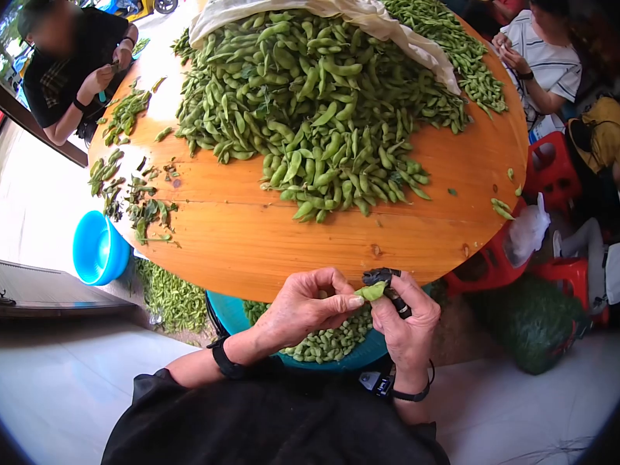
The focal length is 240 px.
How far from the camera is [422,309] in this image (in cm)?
22.7

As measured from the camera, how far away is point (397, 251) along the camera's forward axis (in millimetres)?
326

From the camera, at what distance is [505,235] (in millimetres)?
619

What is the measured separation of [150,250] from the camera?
32.2cm

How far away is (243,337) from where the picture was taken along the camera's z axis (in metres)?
0.25

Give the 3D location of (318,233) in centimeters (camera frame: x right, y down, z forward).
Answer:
(1.2, 0.1, 33.2)

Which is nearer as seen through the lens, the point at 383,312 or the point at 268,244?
the point at 383,312

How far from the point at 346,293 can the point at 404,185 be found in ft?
0.62

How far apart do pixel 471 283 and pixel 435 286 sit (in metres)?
0.19

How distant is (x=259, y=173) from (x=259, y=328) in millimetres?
220

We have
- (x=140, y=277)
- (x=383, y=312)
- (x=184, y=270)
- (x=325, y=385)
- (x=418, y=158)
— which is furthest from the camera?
(x=140, y=277)

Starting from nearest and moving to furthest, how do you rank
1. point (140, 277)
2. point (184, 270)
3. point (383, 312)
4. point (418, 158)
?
point (383, 312) → point (184, 270) → point (418, 158) → point (140, 277)

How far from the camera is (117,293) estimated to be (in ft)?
3.26

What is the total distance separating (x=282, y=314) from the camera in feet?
0.80

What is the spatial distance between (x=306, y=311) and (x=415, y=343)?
0.408ft

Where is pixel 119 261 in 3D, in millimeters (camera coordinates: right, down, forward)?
(-958, 163, 911)

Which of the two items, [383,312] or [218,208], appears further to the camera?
[218,208]

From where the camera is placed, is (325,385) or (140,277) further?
(140,277)

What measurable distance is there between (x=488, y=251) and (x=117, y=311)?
1625 millimetres

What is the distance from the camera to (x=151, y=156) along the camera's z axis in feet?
1.16

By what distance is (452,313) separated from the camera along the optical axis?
105.5 cm

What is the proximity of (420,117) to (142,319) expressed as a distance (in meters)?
1.42

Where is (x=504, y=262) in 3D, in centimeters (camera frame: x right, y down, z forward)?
(68.5, 11.7, 62.7)
